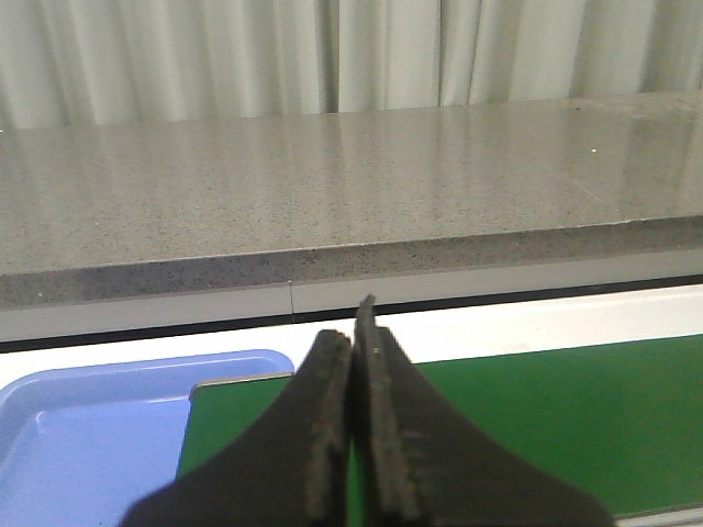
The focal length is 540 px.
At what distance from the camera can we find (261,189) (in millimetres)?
733

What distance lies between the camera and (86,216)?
670mm

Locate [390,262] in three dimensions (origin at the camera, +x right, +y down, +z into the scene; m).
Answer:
(0.041, 0.026, 0.586)

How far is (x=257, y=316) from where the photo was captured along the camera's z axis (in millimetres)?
606

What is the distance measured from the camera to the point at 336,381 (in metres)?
0.09

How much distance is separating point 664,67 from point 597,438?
1098mm

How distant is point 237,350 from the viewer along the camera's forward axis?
0.58 meters

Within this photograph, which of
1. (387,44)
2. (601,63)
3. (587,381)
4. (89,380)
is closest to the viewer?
(587,381)

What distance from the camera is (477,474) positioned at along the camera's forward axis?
6.4 centimetres

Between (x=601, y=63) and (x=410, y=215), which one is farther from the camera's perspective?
(x=601, y=63)

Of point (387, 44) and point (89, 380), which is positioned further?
point (387, 44)

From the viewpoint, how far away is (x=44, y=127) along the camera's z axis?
1103 mm

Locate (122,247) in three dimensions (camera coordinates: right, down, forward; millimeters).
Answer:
(-250, 9, 589)

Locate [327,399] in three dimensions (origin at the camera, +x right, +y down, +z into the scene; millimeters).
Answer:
(-4, 25, 85)

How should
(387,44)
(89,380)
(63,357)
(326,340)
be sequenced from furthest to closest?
(387,44), (63,357), (89,380), (326,340)

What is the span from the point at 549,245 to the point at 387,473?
0.57 metres

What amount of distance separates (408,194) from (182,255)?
28.8 centimetres

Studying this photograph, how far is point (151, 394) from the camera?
0.51 m

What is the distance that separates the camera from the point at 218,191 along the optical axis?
0.74m

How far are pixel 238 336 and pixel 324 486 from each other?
552mm

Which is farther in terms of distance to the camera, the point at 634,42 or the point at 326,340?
the point at 634,42

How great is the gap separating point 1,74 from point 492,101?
3.220 ft

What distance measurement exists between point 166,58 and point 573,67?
2.739ft
